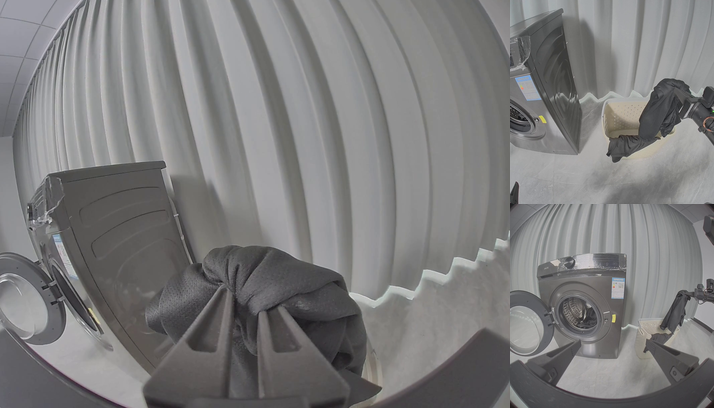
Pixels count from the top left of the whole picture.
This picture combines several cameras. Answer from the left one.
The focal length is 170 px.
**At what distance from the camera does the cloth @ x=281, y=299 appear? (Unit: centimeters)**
7.0 centimeters.

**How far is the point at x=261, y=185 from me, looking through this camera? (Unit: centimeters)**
71.6 centimeters.

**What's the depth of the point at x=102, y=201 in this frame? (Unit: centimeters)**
34.3 centimeters.

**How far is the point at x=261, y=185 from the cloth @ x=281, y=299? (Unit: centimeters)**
65.7 centimeters.

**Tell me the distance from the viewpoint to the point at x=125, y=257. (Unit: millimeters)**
384 millimeters.

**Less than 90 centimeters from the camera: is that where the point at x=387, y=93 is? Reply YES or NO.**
YES.

